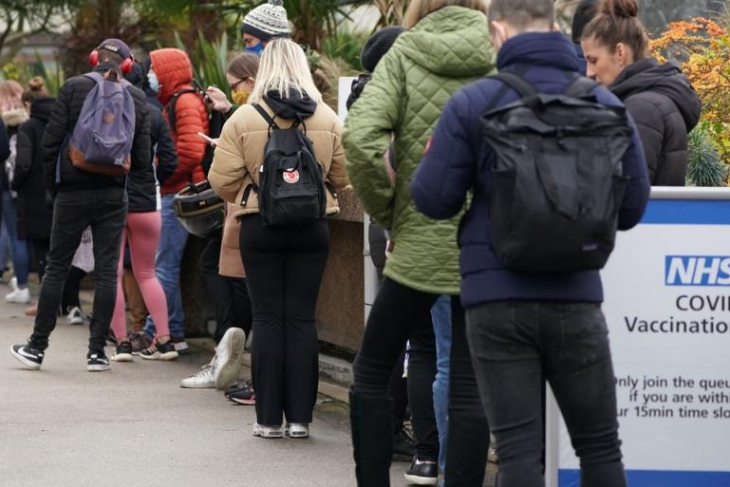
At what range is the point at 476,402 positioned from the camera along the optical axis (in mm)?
9404

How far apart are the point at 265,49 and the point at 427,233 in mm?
4281

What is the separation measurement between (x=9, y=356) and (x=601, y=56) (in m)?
9.57

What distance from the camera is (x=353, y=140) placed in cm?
939

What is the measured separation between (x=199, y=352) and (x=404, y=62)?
1031 cm

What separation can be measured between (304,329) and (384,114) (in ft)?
15.2

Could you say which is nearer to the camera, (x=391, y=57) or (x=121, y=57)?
(x=391, y=57)

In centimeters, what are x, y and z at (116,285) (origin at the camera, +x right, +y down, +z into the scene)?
(-154, 26, 1827)

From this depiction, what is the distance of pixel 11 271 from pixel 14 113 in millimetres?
5567

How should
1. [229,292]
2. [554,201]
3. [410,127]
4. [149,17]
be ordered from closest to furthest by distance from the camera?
1. [554,201]
2. [410,127]
3. [229,292]
4. [149,17]

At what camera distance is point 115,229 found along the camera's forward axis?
1790 centimetres

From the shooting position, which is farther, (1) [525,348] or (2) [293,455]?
(2) [293,455]

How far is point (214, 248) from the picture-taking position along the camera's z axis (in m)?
17.4

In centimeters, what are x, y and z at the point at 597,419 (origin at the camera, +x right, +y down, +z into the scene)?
(63, 48, 806)

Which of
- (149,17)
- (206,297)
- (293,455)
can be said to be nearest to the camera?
(293,455)

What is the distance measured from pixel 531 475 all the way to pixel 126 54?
10.2 metres

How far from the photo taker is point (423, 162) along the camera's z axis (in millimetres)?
8197

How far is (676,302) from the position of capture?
9.67m

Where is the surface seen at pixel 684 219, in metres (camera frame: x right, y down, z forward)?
(1.05, -0.08, 9.72)

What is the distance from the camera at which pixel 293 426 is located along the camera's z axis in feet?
46.4

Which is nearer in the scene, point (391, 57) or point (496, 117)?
point (496, 117)

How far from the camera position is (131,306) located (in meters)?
20.1

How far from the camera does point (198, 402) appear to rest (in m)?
16.2
